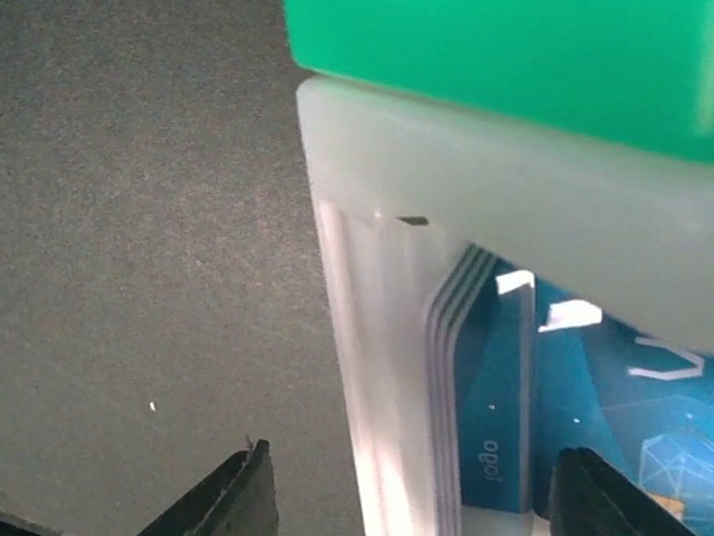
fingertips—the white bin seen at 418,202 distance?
5.1 cm
